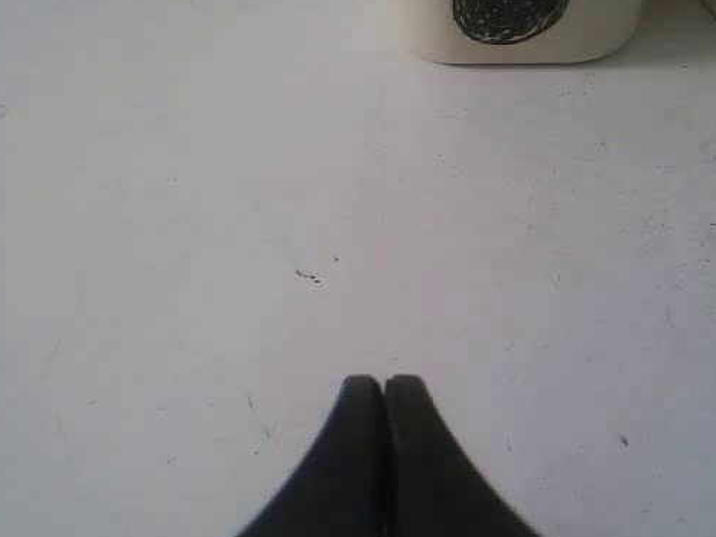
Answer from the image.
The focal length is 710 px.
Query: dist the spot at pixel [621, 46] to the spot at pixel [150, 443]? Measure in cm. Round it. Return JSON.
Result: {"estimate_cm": 38}
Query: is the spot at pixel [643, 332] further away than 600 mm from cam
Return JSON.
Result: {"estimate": false}
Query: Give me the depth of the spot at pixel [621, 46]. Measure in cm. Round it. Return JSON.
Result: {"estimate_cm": 46}
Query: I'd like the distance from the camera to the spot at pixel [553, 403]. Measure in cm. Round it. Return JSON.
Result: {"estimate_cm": 27}
